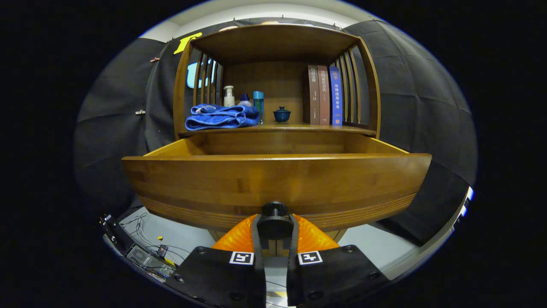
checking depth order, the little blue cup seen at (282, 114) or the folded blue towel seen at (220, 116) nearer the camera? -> The folded blue towel, it seems.
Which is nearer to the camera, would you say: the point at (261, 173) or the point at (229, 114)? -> The point at (261, 173) is nearer the lens.
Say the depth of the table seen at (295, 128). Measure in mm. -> 312 millimetres, roughly.
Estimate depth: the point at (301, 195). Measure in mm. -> Maybe 152 millimetres.
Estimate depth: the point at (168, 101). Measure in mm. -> Roughly 797 millimetres from the viewpoint.
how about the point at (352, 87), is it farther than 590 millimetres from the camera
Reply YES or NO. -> NO
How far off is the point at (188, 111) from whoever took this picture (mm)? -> Its depth is about 864 millimetres.
